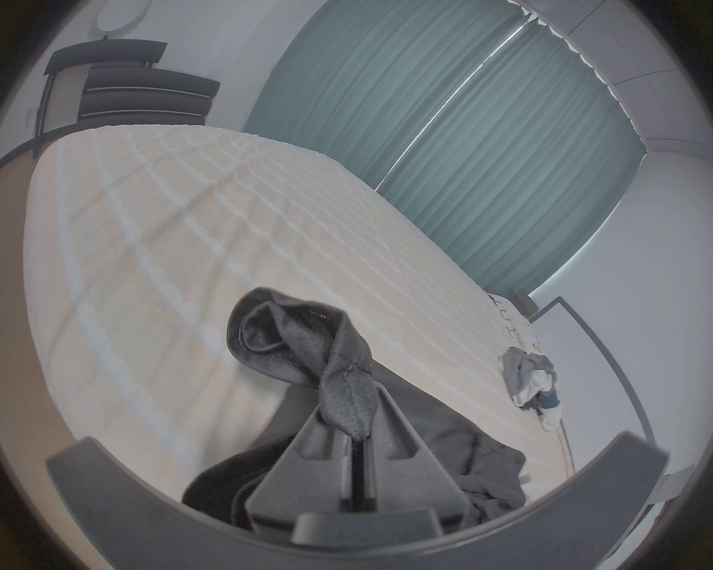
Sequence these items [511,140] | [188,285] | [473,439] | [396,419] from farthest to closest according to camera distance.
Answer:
[511,140] → [473,439] → [188,285] → [396,419]

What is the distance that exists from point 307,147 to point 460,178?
4.482ft

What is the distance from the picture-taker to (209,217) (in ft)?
0.71

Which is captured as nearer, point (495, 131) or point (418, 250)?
point (418, 250)

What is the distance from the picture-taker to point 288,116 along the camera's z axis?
141.8 centimetres

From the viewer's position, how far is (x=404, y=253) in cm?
61.0

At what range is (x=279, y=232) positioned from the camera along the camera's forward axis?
0.940ft

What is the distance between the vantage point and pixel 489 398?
1.113ft

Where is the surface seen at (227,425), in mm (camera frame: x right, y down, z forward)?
(-92, 101, 104)

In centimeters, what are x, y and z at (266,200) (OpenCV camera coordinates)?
(-16.8, -15.7, 32.4)

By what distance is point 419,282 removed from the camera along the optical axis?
1.701ft

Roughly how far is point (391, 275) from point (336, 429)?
15.21 inches

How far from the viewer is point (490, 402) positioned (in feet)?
1.09

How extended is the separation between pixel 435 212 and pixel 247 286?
5.287 feet

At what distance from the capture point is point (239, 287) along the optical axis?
0.610ft

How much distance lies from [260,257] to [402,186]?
154.0 cm

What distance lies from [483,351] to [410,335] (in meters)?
0.35

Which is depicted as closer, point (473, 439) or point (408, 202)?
point (473, 439)

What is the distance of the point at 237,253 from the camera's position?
21.2cm

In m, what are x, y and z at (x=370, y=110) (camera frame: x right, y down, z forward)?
(0.114, -1.415, 1.239)

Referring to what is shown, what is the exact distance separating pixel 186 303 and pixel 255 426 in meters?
0.12

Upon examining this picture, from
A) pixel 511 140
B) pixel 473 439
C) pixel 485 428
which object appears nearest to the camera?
pixel 473 439

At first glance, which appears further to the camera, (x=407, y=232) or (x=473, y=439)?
(x=407, y=232)
